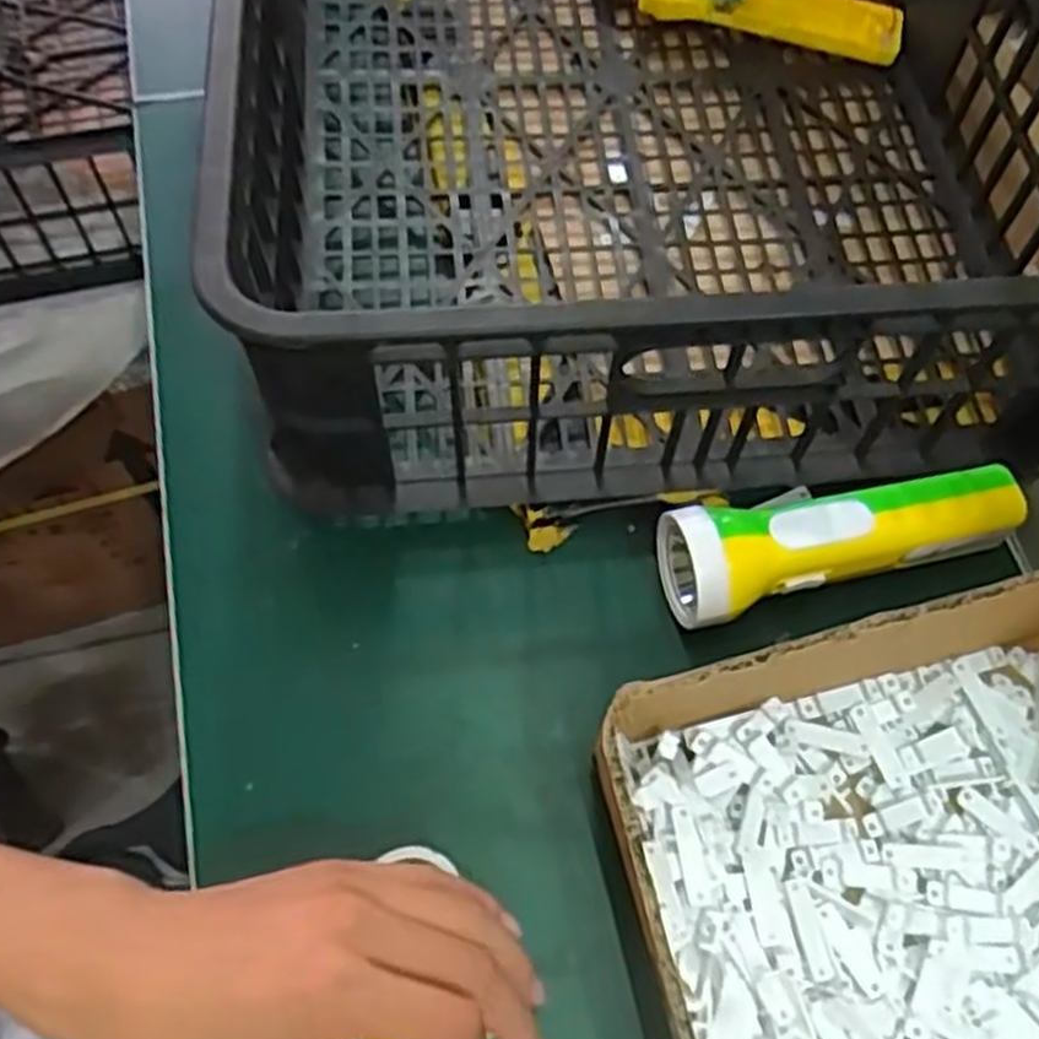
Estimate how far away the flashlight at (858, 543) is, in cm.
45.3
